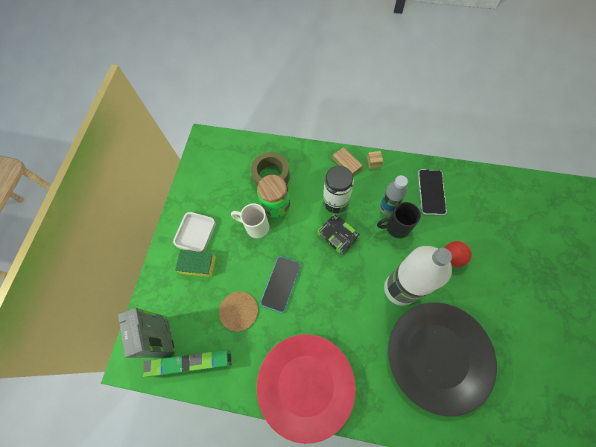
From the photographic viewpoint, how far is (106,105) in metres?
0.93

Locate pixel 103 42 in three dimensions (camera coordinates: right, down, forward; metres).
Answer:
(-1.203, -1.125, 2.133)

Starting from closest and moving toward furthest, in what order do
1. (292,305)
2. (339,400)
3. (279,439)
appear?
(339,400), (292,305), (279,439)

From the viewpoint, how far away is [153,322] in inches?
31.35

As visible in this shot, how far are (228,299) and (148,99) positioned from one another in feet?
5.04

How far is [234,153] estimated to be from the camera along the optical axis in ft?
3.53

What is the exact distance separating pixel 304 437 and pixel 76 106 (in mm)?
2083

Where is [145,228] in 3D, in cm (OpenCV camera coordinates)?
(-54.1, 1.7, 122.2)

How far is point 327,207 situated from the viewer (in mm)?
971

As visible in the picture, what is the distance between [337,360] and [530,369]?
0.46 m

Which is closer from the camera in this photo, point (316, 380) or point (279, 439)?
point (316, 380)

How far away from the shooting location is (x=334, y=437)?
1317 mm

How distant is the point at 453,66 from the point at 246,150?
1523 mm

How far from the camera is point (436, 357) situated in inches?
32.93

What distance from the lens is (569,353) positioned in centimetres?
83.3

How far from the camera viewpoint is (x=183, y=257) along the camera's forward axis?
91.9 centimetres

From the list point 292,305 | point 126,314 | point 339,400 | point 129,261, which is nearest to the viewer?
point 126,314

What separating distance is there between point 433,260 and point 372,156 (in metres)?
0.47

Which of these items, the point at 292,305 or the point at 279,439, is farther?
the point at 279,439

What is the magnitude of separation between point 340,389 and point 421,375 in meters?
0.20

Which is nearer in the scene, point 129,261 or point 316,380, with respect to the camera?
point 316,380

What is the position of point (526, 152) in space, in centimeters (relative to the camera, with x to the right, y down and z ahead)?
(115.6, -36.0, 174.2)

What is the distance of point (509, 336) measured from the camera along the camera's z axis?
0.85 meters
